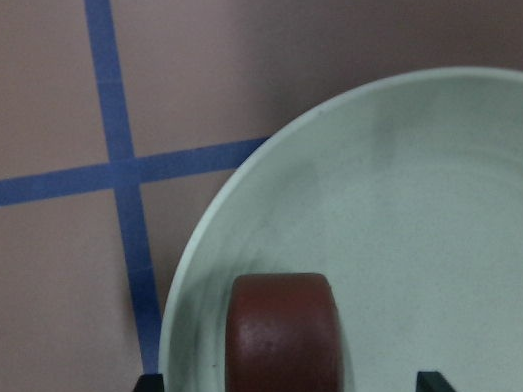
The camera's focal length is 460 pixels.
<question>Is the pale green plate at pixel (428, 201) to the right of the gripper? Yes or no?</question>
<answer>yes</answer>
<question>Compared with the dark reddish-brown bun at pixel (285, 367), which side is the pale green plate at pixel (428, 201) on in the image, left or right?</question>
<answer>right</answer>
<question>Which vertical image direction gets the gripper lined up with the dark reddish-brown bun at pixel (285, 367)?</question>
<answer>up</answer>
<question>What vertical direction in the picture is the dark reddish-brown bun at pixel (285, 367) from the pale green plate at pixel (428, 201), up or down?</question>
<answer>down</answer>
